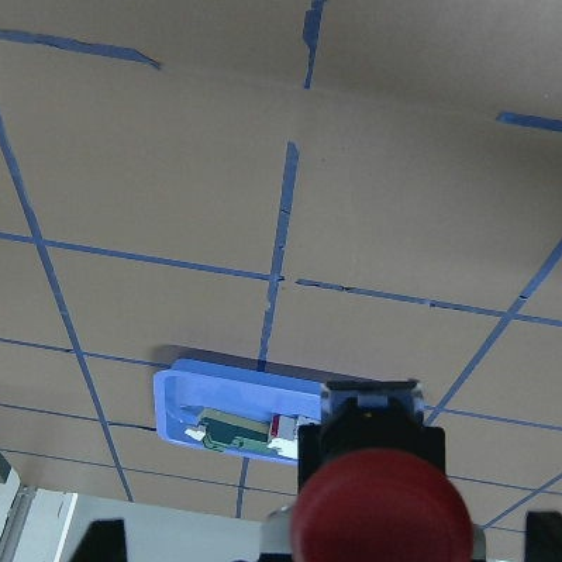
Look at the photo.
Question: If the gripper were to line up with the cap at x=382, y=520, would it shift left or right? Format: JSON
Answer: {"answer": "right"}

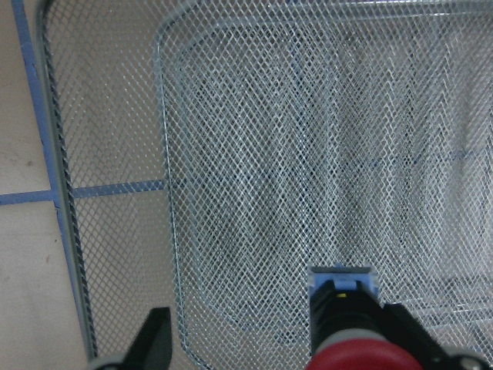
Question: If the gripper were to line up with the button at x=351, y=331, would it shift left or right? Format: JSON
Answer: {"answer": "right"}

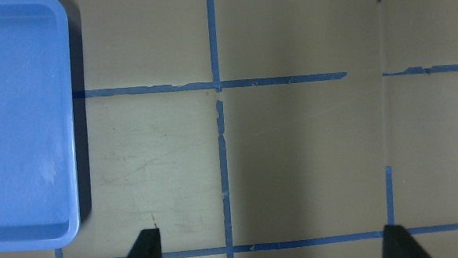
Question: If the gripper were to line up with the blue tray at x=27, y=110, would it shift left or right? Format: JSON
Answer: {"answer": "left"}

